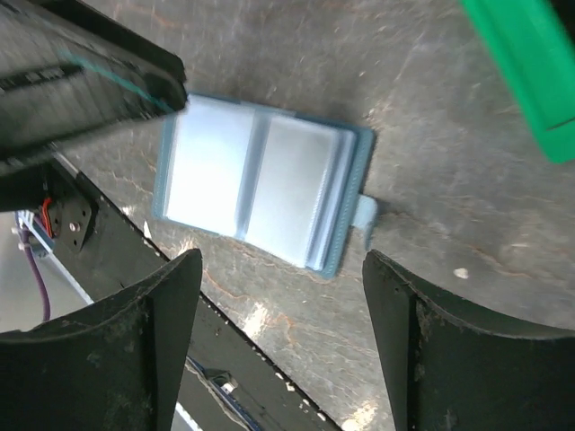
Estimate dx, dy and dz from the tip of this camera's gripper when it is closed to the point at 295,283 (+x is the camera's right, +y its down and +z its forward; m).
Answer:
(0.009, 0.032, 0.116)

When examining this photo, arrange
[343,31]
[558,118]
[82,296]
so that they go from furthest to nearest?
1. [82,296]
2. [343,31]
3. [558,118]

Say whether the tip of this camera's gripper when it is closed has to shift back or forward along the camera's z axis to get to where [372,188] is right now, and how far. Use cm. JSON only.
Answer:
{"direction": "forward", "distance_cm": 7.7}

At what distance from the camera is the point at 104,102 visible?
0.406 feet

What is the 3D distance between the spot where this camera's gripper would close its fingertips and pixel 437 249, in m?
0.113

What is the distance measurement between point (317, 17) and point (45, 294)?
16.57 inches

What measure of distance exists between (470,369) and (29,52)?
0.487 ft

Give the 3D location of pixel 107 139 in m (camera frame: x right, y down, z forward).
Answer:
(-0.180, -0.078, 0.352)

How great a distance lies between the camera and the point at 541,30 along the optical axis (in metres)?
0.140

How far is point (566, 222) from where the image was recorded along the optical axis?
179mm

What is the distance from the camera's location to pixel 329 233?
235mm

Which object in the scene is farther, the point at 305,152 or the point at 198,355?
the point at 198,355

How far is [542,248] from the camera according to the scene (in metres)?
0.186

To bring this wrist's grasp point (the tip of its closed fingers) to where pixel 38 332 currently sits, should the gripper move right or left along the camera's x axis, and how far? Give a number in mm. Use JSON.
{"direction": "left", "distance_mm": 47}

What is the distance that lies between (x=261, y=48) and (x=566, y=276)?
0.235 m

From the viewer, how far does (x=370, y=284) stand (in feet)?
0.458

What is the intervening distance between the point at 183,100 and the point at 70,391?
4.11 inches

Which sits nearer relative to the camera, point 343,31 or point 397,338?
point 397,338

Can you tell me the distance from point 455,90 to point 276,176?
121 millimetres

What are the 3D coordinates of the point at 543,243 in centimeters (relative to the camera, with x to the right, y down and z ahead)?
(13.7, 1.4, 18.5)

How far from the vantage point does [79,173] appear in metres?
0.383

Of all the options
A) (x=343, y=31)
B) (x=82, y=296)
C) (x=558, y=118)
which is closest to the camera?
(x=558, y=118)

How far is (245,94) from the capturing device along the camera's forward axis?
0.868 feet

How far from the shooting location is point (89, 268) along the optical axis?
39.0cm

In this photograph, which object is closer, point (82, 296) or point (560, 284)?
point (560, 284)

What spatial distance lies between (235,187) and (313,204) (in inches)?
2.43

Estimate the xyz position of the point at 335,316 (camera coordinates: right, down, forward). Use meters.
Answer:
(0.036, 0.071, 0.252)
